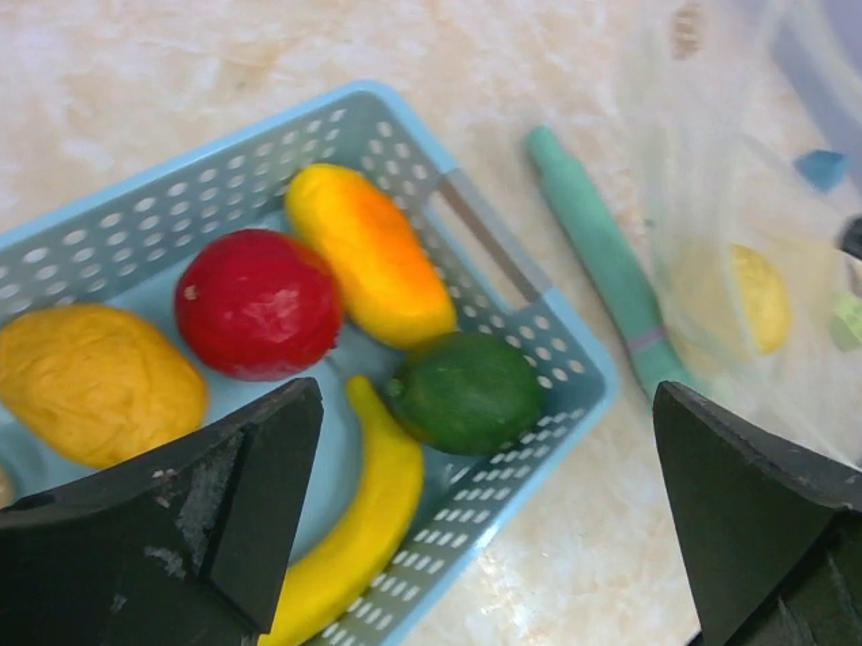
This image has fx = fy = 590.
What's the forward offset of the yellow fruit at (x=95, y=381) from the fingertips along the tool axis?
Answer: around 0.048 m
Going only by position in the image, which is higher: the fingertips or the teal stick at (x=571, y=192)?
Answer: the teal stick at (x=571, y=192)
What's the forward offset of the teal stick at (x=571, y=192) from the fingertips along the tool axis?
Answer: around 0.250 m
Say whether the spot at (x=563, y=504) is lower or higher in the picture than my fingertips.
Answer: lower
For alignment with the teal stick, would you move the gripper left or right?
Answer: right
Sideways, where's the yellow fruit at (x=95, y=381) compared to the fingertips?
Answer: 0.153 m left
